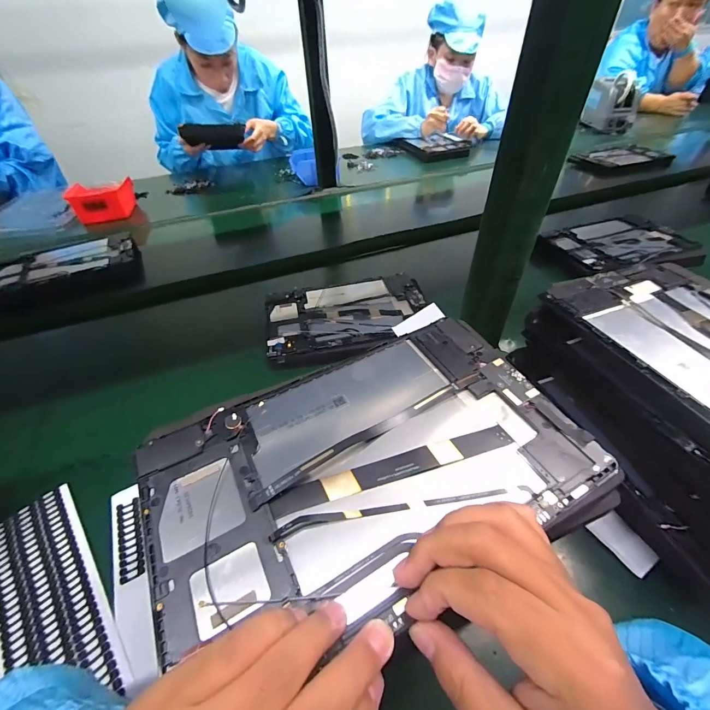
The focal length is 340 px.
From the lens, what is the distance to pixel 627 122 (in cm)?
118.8

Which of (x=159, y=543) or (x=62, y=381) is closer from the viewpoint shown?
(x=159, y=543)

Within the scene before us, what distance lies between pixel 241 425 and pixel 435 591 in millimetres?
139

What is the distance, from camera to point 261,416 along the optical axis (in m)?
0.221

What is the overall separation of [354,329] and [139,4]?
7.023 ft

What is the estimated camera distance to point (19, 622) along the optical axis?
0.892ft

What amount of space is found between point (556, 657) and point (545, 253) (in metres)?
0.666

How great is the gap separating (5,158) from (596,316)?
150.1 centimetres

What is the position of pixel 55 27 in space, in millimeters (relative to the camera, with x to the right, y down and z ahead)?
(-1249, -1368, 1429)

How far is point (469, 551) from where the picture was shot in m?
0.138

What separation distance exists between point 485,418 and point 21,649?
0.384 m

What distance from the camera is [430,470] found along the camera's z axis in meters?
0.194

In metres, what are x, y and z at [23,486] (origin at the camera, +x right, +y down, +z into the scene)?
(-0.338, 0.135, 0.349)

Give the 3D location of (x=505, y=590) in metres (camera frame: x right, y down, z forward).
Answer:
(0.055, 0.087, 0.126)

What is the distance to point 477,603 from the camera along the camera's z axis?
126 millimetres

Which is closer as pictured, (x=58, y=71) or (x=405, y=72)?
(x=405, y=72)

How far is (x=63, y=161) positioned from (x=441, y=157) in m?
1.834

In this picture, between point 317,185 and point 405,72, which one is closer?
point 317,185

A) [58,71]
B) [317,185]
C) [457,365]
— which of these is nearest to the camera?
[457,365]

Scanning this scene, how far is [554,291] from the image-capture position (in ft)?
1.069

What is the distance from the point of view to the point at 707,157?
75.58 inches

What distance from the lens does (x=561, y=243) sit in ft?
2.100

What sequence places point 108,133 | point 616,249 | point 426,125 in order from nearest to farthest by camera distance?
point 616,249 < point 426,125 < point 108,133
